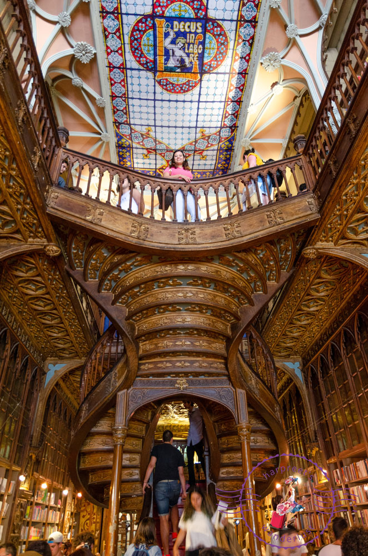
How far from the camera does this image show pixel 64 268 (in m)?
5.02

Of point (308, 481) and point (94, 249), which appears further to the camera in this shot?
point (308, 481)

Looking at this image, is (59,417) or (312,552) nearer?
(312,552)

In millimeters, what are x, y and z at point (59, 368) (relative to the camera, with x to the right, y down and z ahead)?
(-2569, 1868, 7738)

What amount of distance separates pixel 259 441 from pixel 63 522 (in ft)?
20.2

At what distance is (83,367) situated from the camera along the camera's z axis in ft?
17.9

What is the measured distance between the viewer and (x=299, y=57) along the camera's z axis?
23.4 ft

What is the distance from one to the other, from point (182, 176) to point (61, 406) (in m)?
6.63

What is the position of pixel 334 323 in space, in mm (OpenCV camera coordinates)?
(2617, 795, 6488)

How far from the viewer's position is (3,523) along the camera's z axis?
5.73m

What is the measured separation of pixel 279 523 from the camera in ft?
9.46

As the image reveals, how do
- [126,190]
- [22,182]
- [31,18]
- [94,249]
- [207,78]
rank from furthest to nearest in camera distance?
1. [207,78]
2. [31,18]
3. [126,190]
4. [94,249]
5. [22,182]

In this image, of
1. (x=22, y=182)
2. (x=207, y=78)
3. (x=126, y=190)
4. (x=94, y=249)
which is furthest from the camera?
(x=207, y=78)

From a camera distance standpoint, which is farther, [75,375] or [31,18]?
[75,375]

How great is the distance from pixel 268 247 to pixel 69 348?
4.63 metres

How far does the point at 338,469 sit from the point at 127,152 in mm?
7951

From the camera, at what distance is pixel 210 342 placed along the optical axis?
16.9 ft

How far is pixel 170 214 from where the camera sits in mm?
10492

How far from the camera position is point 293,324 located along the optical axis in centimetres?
682

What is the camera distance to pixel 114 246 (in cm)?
453

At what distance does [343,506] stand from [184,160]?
5732 mm

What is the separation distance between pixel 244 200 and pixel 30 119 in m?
2.91

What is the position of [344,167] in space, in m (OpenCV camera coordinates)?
(1.60, -1.11, 3.73)
